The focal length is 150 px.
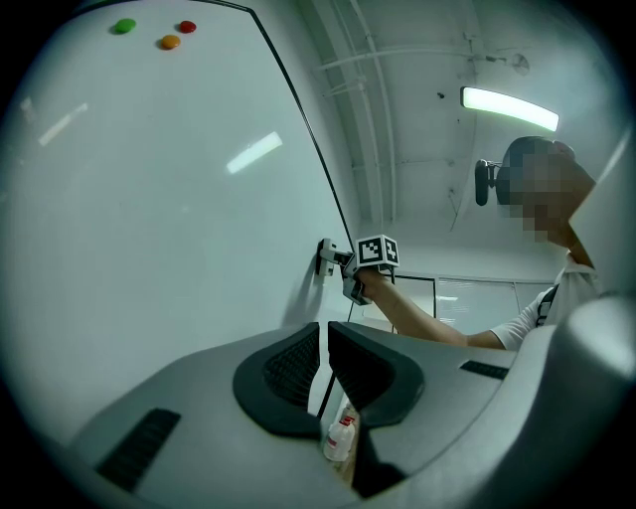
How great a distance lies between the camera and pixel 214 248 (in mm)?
182

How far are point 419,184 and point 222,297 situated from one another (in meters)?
2.766

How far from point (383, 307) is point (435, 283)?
2037mm

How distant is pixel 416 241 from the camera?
223.8cm

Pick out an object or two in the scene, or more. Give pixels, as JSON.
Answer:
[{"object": "ceiling light", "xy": [509, 108]}]

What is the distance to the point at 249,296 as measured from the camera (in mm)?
238

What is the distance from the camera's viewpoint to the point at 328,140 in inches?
50.26

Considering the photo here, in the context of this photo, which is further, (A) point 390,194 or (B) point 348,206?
(A) point 390,194

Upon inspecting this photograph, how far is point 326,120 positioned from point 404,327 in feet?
5.745

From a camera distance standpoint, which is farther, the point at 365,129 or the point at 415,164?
the point at 415,164

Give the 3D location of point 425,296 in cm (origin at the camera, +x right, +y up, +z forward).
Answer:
(145.0, -59.6, 173.9)

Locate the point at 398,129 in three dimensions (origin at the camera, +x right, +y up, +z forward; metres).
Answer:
(1.045, 1.605, 1.488)

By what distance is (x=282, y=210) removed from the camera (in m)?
0.304

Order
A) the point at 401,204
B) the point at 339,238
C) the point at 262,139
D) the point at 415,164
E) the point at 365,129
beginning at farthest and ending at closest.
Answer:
the point at 401,204, the point at 415,164, the point at 365,129, the point at 339,238, the point at 262,139

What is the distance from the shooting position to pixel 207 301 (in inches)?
6.77

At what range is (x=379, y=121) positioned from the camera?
4.818 ft

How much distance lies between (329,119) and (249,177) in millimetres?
1644

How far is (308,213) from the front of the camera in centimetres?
39.1
